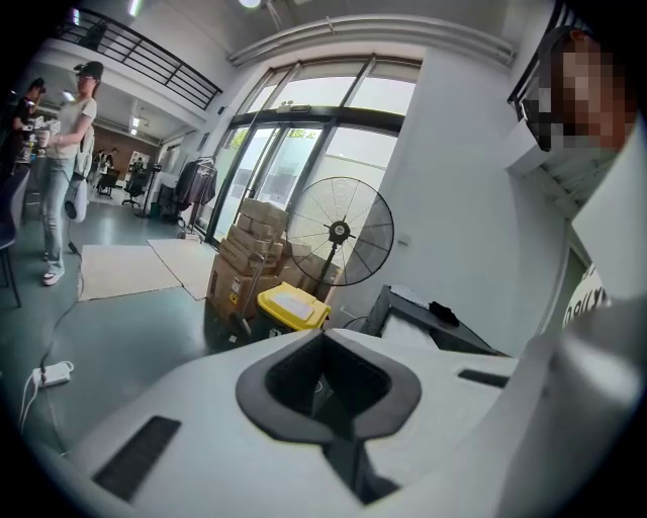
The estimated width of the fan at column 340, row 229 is 78.7cm.
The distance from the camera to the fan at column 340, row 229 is 101.2cm.
